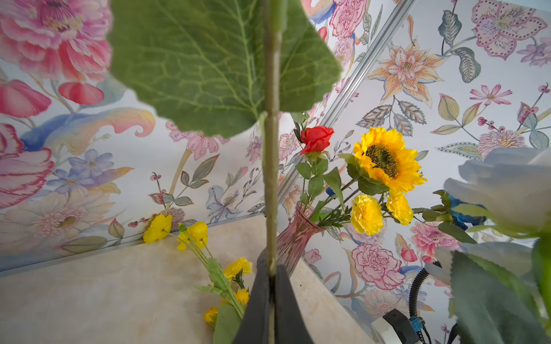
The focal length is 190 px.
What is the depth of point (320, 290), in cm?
63.2
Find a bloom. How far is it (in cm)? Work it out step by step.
Pixel: (377, 265)
Edge pixels: (364, 280), (391, 252)
Span in pixels = √((391 - 364)² + (280 - 252)²) = 39 px
Actual span ≈ 13.2 cm
Distance from the camera = focal length · actual span / span in pixels = 190 · 13.2 / 39 = 64.3 cm
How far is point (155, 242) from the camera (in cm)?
43.9
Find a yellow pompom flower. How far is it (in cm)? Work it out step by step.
Pixel: (366, 218)
Edge pixels: (351, 212), (382, 217)
Span in pixels = √((382 - 351)² + (217 - 212)²) = 31 px
Actual span ≈ 6.0 cm
Distance from the camera = focal length · actual span / span in pixels = 190 · 6.0 / 31 = 36.8 cm
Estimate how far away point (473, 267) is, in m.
0.120
